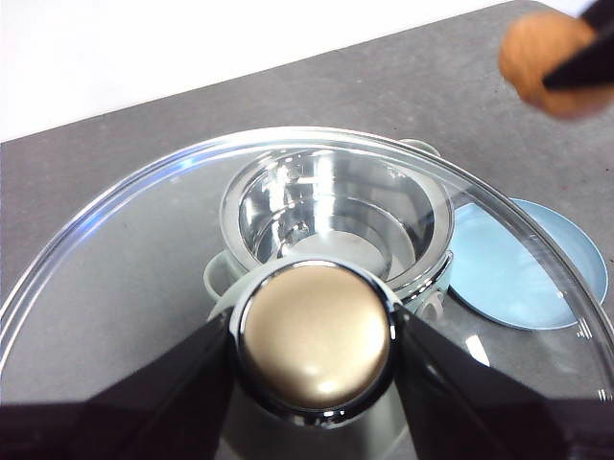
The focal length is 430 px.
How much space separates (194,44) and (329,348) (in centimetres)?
79.1

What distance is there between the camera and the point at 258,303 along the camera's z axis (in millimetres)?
113

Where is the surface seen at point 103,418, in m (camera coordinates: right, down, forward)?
(-0.030, 0.026, 0.061)

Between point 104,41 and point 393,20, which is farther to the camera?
point 393,20

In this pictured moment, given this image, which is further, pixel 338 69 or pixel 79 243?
pixel 338 69

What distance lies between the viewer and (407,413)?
0.111 metres

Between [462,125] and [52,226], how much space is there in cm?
65.5

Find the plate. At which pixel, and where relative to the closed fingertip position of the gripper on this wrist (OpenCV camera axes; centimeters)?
(523,273), offset (25.8, 2.6, 40.7)

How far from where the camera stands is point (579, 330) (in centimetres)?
17.0

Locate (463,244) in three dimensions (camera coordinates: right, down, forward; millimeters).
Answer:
(195, 19, 569)

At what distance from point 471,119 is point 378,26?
0.342 m

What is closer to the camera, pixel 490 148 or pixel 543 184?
pixel 543 184

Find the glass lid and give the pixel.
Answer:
[145, 241]

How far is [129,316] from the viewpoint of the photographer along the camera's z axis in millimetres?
511

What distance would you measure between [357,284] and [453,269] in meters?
0.456

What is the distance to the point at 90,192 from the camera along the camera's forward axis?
65.1cm

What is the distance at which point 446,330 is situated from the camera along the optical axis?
1.631 feet

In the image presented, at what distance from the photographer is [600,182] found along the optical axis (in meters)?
0.648

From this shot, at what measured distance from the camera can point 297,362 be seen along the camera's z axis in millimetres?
103
